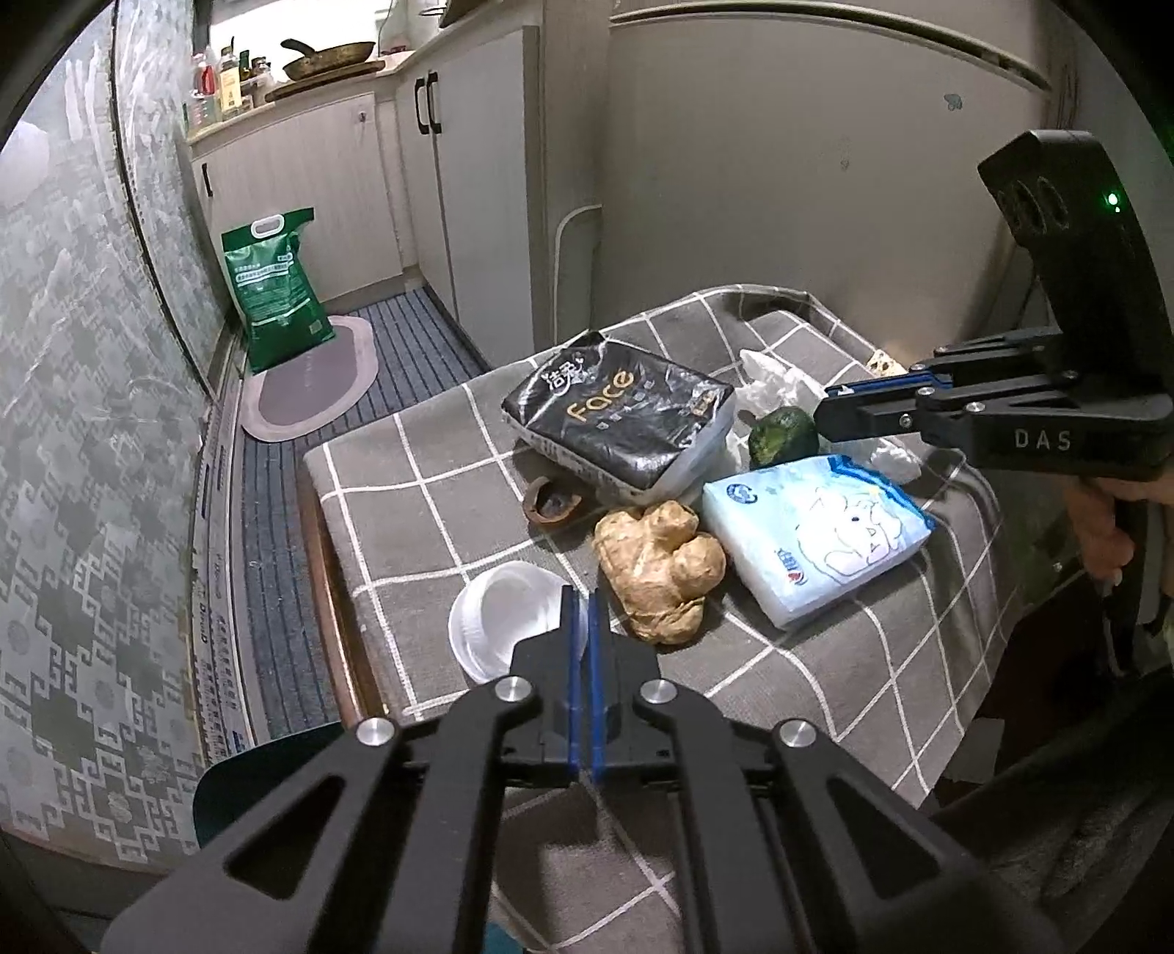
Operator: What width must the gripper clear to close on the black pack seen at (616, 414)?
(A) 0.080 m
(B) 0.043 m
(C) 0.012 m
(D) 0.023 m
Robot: A
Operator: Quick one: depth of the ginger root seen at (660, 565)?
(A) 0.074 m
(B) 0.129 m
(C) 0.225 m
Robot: B
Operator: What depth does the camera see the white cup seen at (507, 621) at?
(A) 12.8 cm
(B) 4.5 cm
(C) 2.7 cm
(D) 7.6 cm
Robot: A
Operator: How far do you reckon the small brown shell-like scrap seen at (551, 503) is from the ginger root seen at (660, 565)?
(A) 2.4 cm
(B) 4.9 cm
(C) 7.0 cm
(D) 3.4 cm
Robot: B
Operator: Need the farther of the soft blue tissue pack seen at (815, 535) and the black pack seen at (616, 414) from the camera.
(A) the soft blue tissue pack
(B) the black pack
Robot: B
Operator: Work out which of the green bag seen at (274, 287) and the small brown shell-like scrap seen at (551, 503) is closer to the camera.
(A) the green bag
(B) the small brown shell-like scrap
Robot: B
